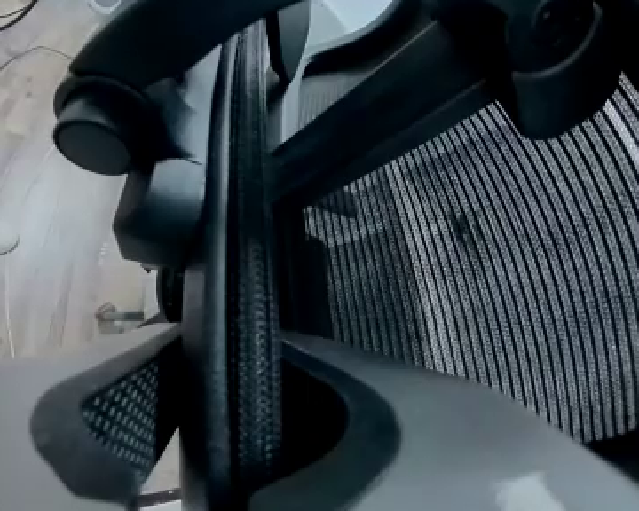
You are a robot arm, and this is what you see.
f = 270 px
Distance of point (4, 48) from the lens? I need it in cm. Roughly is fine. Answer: Approximately 33 centimetres.
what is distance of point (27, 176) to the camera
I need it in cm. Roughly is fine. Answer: Approximately 47 centimetres.
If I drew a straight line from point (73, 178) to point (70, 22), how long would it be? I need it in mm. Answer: Approximately 862 millimetres.
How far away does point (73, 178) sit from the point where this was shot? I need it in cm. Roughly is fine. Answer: Approximately 61 centimetres.
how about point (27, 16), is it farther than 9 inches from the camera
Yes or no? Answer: Yes.
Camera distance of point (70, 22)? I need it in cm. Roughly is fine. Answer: Approximately 56 centimetres.
